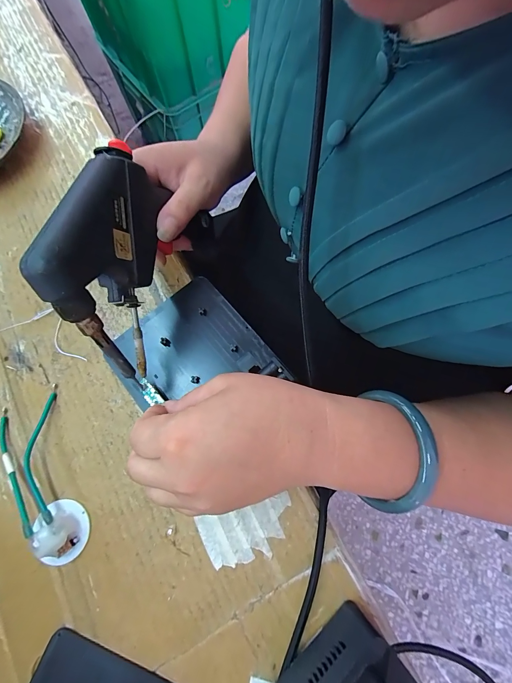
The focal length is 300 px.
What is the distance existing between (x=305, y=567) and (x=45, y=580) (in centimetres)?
18.8

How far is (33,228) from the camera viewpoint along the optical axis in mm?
303

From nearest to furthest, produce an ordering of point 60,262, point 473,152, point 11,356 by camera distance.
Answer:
point 473,152, point 60,262, point 11,356

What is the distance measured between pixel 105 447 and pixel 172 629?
0.133 metres

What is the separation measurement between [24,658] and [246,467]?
21.8 cm

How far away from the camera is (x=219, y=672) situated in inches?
7.67

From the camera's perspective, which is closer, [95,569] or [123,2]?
[95,569]

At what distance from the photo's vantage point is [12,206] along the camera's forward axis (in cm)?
30.8

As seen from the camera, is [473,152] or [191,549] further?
[191,549]

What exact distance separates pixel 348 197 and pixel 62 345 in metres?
0.261

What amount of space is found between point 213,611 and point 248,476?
0.130m

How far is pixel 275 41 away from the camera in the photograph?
186 mm

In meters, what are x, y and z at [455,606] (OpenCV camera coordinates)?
(0.536, 0.711, 0.797)

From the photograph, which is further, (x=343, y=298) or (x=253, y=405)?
(x=343, y=298)

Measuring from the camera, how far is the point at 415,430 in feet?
0.555

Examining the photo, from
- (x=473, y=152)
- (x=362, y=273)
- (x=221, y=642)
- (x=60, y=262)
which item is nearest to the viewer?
(x=473, y=152)

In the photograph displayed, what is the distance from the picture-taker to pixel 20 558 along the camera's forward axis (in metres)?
0.224

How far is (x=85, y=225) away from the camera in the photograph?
0.165 metres

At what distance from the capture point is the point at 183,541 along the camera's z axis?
217 millimetres

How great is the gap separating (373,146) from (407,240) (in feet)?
0.176

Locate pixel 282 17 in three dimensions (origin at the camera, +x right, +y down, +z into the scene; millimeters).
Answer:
(16, -194, 178)

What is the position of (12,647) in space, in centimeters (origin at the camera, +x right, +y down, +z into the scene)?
(-16.7, 21.0, 20.4)

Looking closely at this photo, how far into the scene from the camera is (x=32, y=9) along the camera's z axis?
0.382m
